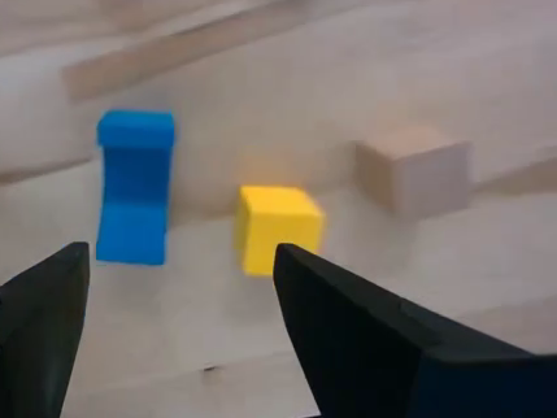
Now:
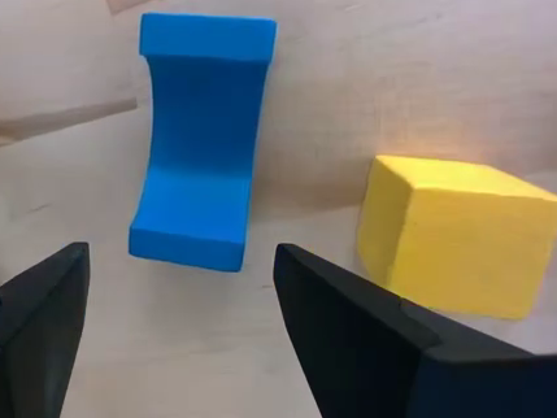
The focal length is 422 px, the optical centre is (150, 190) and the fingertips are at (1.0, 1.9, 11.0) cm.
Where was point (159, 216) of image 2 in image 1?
[113, 234]
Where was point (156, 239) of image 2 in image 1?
[112, 249]
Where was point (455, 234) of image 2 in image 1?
[276, 233]
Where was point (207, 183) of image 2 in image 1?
[140, 209]
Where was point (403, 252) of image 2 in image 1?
[252, 245]
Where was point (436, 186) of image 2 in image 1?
[263, 210]
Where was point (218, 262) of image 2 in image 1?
[150, 259]
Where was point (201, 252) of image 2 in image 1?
[141, 253]
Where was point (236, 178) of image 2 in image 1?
[158, 204]
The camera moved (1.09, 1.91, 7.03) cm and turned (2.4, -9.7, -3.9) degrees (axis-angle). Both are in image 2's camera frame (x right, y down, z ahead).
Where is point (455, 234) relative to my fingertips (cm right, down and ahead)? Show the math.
In image 1: (276, 233)
Lens distortion: small
Corrected for the turn = (276, 233) rotated by (-2.4, 9.7, 3.9) degrees = (356, 266)
Parallax in x = 356 - 455 = -99 px
Pixels from centre = 356 - 150 = 206 px
Depth = (focal length · move right - pixels from centre · move ahead) / parallax = (422 · 1.09 - 206 · 7.03) / (-99) = (459.98 - 1448.18) / (-99) = -988.2 / (-99) = 10.0 cm
Right of the camera = (x - centre x) · depth / focal length = (455 - 150) · 10.0 / 422 = 7.2 cm
Down from the camera = (y - centre y) · depth / focal length = (234 - 190) · 10.0 / 422 = 1.0 cm
Offset = (right, down, depth) - fingertips = (7.2, 1.0, 10.0) - (1.0, 1.9, 11.0) = (6.2, -0.9, -1.0) cm
Between the fingers? no
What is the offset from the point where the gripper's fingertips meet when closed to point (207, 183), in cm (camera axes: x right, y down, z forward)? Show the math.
In image 1: (140, 209)
Lens distortion: small
Corrected for the turn = (140, 209) rotated by (-2.4, 9.7, 3.9) degrees = (210, 229)
Parallax in y = 229 - 183 = 46 px
Pixels from centre = 229 - 190 = 39 px
Depth = (focal length · move down - pixels from centre · move ahead) / parallax = (422 · 1.91 - 39 · 7.03) / 46 = (806.02 - 274.17) / 46 = 531.85 / 46 = 11.6 cm
Right of the camera = (x - centre x) · depth / focal length = (207 - 150) · 11.6 / 422 = 1.6 cm
Down from the camera = (y - centre y) · depth / focal length = (183 - 190) · 11.6 / 422 = -0.2 cm
Offset = (right, down, depth) - fingertips = (1.6, -0.2, 11.6) - (1.0, 1.9, 11.0) = (0.6, -2.1, 0.6) cm
Between the fingers? maybe
